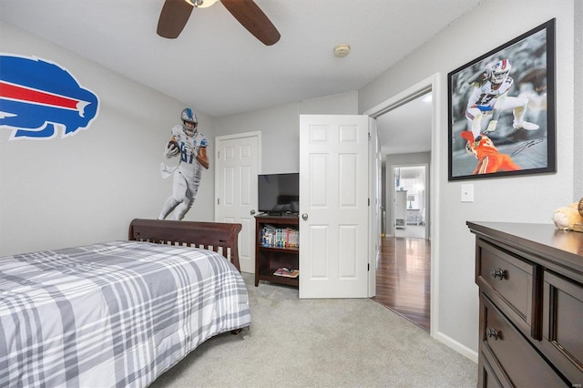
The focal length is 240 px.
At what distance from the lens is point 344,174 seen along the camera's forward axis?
268 cm

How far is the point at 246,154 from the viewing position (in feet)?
11.9

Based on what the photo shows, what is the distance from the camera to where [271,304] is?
2482mm

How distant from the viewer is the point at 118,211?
253cm

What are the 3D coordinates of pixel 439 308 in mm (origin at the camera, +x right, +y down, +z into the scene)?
(1166, 901, 1881)

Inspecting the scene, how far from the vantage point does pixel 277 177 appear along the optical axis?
3207 millimetres

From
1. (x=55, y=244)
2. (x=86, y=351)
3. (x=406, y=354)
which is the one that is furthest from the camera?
(x=55, y=244)

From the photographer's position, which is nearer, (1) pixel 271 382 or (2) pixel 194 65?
(1) pixel 271 382

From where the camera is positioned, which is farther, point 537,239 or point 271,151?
point 271,151

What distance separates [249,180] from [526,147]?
2.98 meters

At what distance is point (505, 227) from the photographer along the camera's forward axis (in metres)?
0.90

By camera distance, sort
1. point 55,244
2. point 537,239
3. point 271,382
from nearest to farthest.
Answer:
point 537,239, point 271,382, point 55,244

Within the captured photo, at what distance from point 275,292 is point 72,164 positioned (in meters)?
2.37

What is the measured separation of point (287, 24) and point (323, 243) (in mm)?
2087

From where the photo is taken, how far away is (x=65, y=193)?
6.89 feet

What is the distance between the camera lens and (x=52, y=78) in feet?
6.59

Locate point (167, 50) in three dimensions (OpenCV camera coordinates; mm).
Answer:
(-1114, -1285, 2139)

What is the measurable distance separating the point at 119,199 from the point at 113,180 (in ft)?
0.69

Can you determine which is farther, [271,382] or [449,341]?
[449,341]

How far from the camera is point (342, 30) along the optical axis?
186 cm

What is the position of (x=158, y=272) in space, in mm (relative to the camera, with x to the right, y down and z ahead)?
(-781, 461, 1397)

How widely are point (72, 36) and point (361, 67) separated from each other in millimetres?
2535

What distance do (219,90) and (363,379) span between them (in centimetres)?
314
